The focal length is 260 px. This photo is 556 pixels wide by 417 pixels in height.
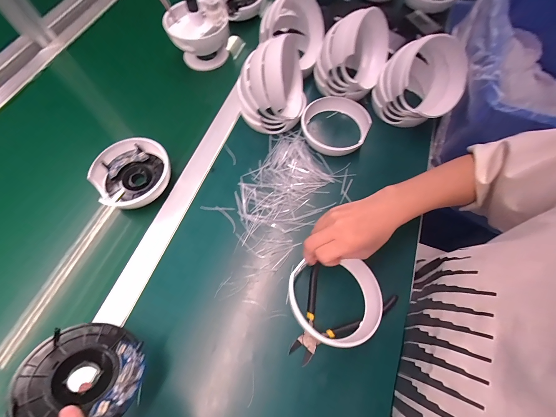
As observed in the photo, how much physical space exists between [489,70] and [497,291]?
349 millimetres

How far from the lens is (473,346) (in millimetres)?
208

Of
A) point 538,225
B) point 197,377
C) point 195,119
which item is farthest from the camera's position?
point 195,119

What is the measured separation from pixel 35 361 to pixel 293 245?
0.971 ft

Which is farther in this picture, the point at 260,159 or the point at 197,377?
the point at 260,159

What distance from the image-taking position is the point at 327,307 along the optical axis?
0.336 m

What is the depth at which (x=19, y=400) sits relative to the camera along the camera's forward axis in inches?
8.57

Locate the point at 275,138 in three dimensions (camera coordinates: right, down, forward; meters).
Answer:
(-0.005, -0.124, 0.450)

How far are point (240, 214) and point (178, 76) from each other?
54.7 cm

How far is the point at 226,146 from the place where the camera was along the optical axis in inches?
17.48

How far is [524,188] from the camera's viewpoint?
0.270 metres

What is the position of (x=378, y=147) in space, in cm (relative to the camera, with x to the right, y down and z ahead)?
(17.4, -10.5, 44.4)

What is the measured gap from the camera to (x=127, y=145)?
1.341ft

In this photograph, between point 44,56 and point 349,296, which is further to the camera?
point 44,56

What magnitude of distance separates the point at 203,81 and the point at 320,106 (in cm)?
38.9

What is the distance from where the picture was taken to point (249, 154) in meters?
0.444

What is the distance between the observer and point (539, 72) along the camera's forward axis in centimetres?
60.9

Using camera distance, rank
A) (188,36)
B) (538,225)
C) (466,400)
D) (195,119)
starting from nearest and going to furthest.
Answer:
(466,400) < (538,225) < (188,36) < (195,119)

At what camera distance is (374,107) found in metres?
0.471

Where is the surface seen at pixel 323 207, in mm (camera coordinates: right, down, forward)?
(71, -2, 401)

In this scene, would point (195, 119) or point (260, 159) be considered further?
point (195, 119)

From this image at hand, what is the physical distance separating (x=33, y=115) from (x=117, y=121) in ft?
0.622

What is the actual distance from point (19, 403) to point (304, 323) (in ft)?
0.857
